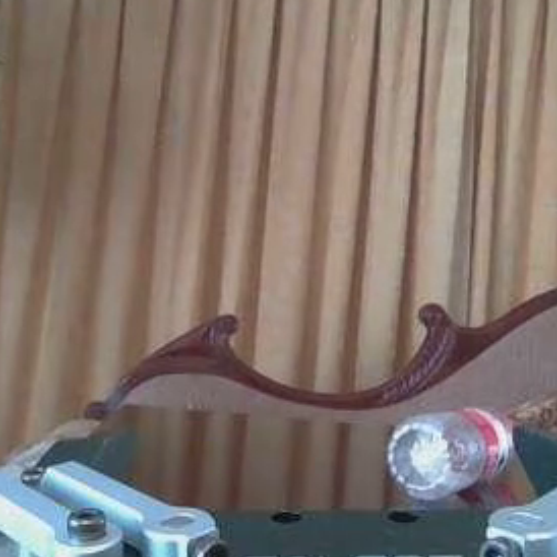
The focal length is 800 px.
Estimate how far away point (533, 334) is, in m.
2.170
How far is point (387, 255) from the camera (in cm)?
267.8
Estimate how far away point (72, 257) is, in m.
2.660
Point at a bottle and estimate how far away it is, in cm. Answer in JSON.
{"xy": [442, 454], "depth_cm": 59.3}
